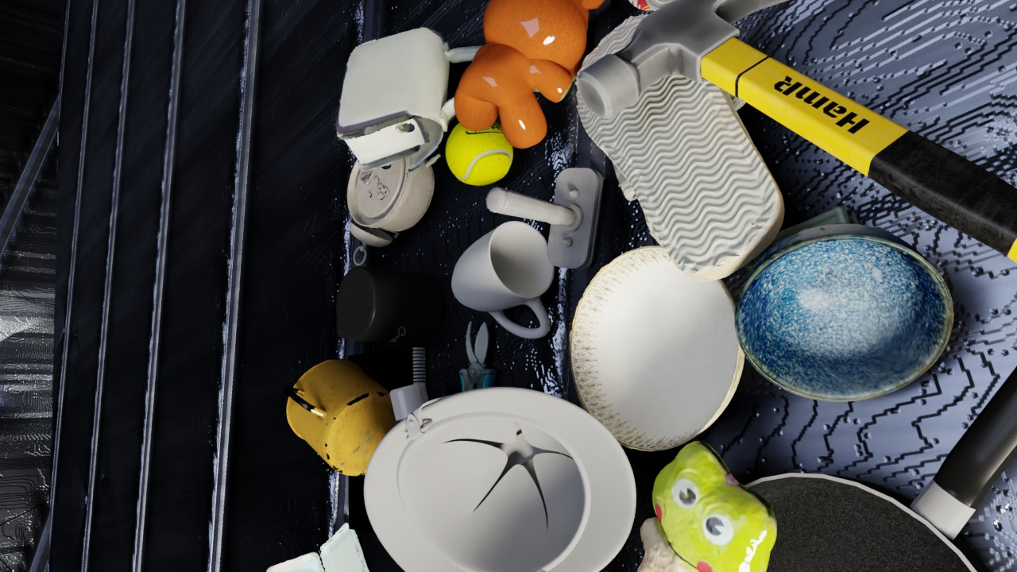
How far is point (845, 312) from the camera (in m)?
0.41
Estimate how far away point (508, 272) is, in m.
0.64
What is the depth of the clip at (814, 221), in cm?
48.7
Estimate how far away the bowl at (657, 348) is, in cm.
53.2
